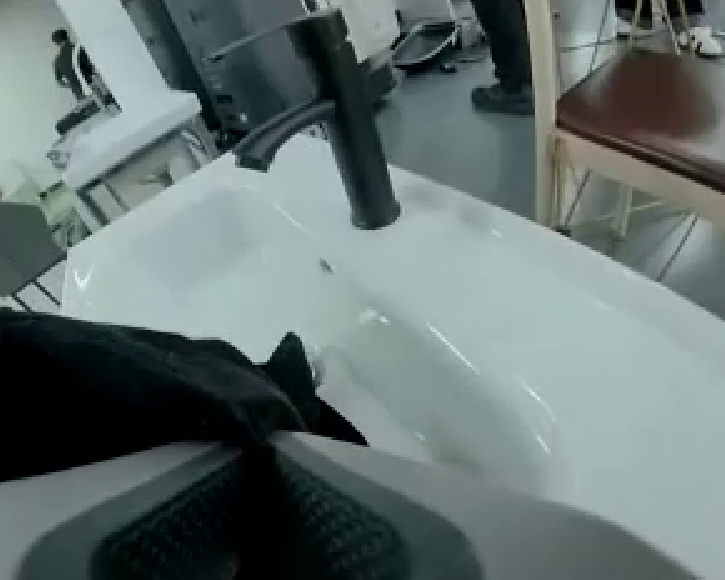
Seen from the camera, the surface at <603, 401> lies at a depth of 7.7 inches.
Seen from the camera, the surface at <48, 51> lies at a depth of 102.8 inches.
Seen from the camera, the surface at <463, 108> lies at a depth of 62.3 inches.
Seen from the camera, the surface at <333, 526> lies at a depth of 3.4 inches.
Seen from the camera, the surface at <181, 281> lies at a depth of 20.1 inches.
Seen from the camera, the surface at <166, 231> lies at a depth of 19.2 inches.
By my estimate, the surface at <381, 196> is 12.9 inches from the camera.
